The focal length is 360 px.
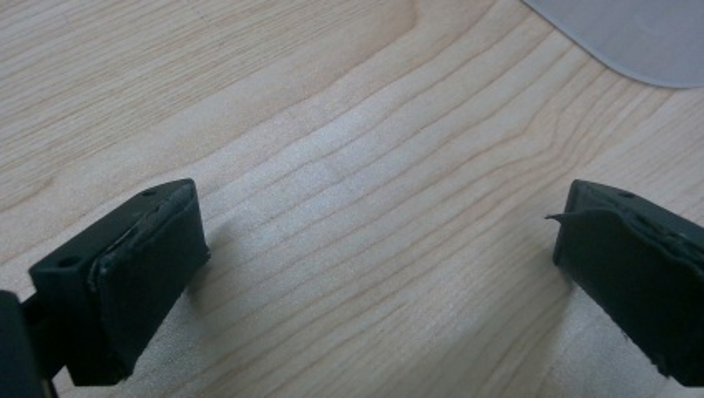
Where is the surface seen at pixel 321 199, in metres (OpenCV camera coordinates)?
(-0.009, 0.000, 0.101)

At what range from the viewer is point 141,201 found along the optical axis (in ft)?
0.238

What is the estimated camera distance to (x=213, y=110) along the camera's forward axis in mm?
112

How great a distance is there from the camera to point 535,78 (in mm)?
117

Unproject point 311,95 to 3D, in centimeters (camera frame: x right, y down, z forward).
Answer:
(-1.3, -3.3, 11.5)

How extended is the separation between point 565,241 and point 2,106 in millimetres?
166

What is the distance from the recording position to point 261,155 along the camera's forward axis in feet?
0.349

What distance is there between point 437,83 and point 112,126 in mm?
103

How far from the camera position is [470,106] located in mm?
113

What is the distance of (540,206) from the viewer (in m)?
0.101

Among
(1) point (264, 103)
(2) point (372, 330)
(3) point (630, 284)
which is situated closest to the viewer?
(3) point (630, 284)

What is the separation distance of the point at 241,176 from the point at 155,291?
0.146 ft

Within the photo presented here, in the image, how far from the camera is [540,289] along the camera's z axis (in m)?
0.092

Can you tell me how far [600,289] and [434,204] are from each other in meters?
0.043

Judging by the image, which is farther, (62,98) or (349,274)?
(62,98)

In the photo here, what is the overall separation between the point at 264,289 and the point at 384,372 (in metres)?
0.036

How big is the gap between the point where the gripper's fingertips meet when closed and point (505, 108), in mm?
49

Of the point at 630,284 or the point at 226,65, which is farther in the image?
the point at 226,65

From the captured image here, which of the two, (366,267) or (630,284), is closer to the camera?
(630,284)

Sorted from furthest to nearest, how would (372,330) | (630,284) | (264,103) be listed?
(264,103), (372,330), (630,284)

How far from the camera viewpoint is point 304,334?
88mm

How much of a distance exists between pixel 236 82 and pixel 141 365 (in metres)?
0.085

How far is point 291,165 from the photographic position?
0.105 meters

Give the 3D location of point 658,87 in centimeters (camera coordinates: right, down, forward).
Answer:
(10.0, -3.7, 11.6)

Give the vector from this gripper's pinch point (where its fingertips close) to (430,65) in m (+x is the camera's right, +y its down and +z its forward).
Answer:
(0.016, -0.046, 0.008)

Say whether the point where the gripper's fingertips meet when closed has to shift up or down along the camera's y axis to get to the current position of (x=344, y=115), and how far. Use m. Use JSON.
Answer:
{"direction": "up", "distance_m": 0.028}

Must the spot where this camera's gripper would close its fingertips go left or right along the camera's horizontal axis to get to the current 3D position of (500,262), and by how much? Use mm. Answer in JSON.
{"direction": "right", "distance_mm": 29}
